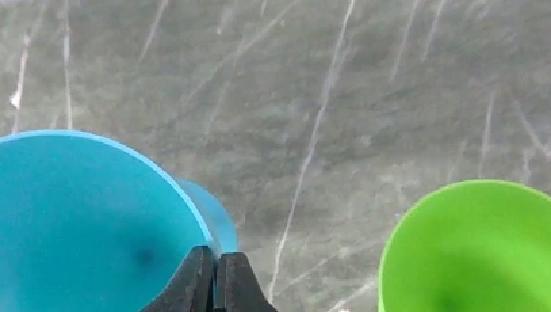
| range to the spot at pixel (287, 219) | 40.7 cm |
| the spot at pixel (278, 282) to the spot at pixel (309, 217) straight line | 4.9 cm |
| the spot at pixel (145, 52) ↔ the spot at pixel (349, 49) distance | 15.8 cm |
